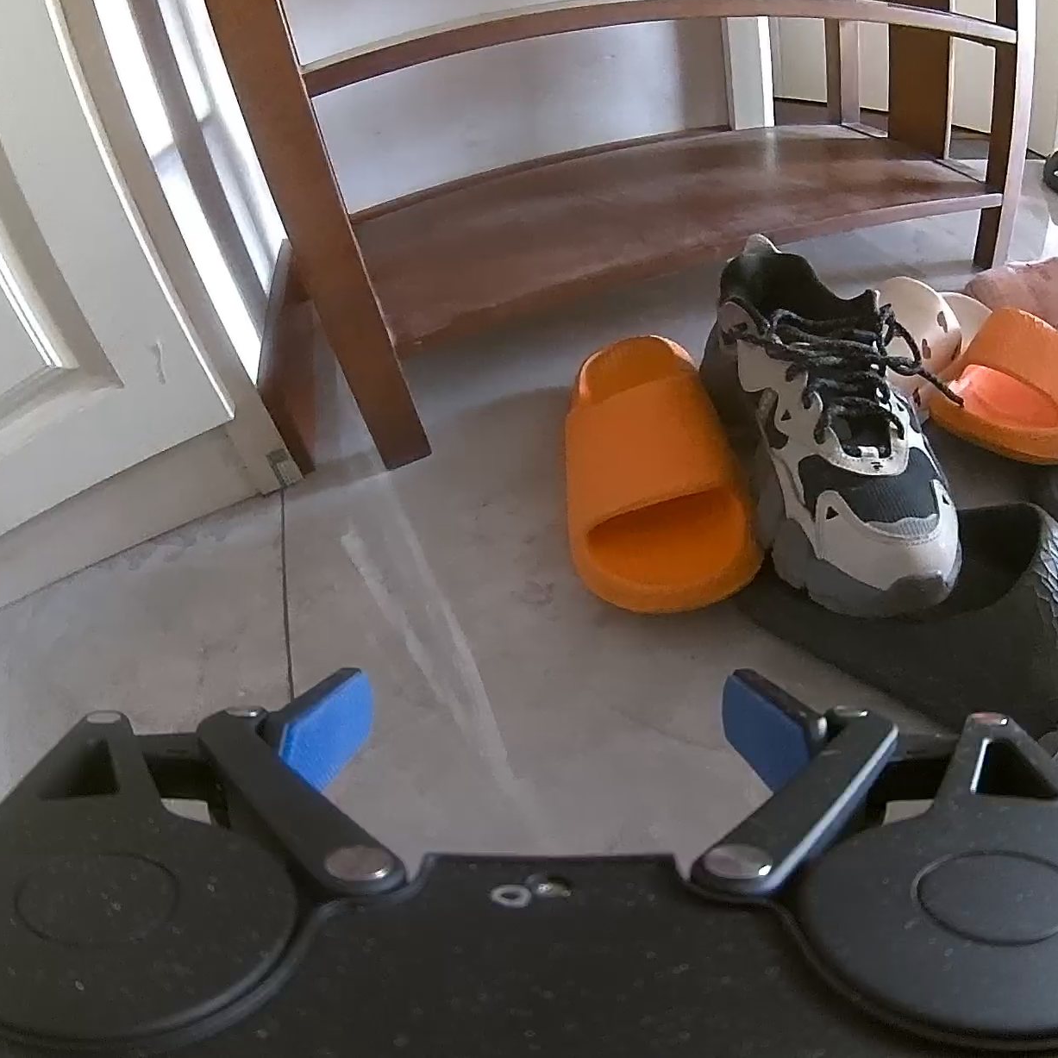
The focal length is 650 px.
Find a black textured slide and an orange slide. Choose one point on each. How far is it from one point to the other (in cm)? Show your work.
Black textured slide: at (1036, 619), depth ≈ 23.1 cm
Orange slide: at (648, 472), depth ≈ 32.8 cm
Offset across the image ≈ 18.5 cm
Depth offset = 32.8 - 23.1 = 9.7 cm
Distance = √(offset across the image² + depth offset²) = √(18.5² + 9.7²) = 20.9 cm
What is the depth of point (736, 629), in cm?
33.2
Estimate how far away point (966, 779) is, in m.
0.067
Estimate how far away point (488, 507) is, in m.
0.421
